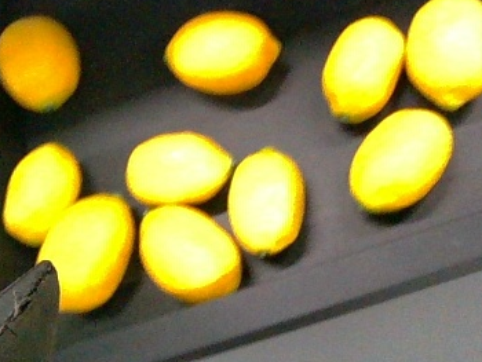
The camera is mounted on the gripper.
Q: From the point of view of a person staring straight into this camera, is the lemon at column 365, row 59 toward their right or left?
A: Left.
Q: Is the left half of the image free of the lemon?
A: Yes.
